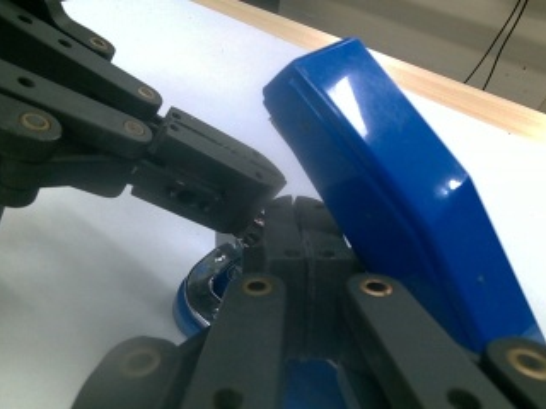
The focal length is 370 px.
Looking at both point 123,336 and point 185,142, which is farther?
point 123,336

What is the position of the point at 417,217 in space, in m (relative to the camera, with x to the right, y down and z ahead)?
(0.026, 0.002, 0.068)

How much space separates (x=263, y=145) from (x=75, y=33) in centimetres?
12.3

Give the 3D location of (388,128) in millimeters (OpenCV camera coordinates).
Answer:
(22, -15, 72)

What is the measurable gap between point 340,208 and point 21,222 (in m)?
0.150

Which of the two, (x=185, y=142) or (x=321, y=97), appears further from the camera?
(x=185, y=142)

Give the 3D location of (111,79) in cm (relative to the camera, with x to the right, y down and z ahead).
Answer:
(-4.4, -3.4, 9.9)

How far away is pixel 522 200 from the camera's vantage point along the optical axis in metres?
0.200

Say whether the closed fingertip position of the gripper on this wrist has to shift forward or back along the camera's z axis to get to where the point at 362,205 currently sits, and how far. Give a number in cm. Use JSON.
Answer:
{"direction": "back", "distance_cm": 3.9}

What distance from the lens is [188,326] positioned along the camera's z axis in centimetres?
12.7

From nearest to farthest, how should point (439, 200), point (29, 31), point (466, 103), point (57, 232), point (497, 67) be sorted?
point (439, 200) < point (29, 31) < point (57, 232) < point (466, 103) < point (497, 67)

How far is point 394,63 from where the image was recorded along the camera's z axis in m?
0.361

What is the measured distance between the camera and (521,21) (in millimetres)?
1061

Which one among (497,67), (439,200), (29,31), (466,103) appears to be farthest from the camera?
(497,67)

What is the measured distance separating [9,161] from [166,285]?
0.085m

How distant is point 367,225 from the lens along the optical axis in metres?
0.074

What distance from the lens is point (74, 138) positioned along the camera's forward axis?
0.082 metres

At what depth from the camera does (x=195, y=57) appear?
0.945 ft

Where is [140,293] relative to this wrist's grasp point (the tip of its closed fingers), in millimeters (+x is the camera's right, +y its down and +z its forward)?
(-56, 28, 28)

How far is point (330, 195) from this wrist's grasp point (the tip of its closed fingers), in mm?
37

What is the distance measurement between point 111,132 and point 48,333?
8.6cm

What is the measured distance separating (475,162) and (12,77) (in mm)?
225

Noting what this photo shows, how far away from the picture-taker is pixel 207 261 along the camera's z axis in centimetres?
13.3

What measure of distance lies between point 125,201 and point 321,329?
0.131 m

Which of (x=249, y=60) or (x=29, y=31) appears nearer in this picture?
(x=29, y=31)

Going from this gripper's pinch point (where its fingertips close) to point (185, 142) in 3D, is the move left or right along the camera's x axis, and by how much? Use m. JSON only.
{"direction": "left", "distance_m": 0.028}

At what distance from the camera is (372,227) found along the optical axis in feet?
0.242
